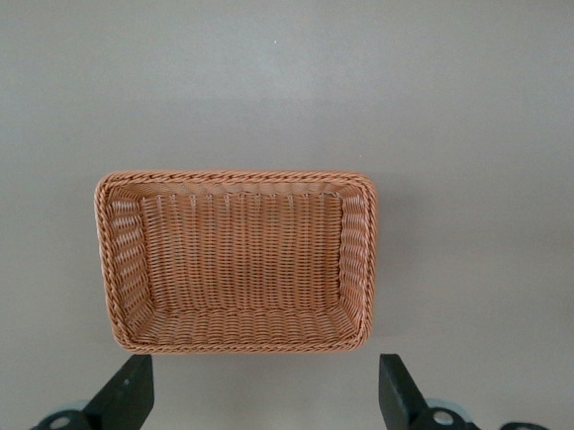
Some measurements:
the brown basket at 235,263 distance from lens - 54.3 cm
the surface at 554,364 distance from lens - 59.4 cm
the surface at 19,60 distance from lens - 48.3 cm
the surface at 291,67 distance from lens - 49.1 cm
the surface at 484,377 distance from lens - 59.7 cm
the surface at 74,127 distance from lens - 50.2 cm
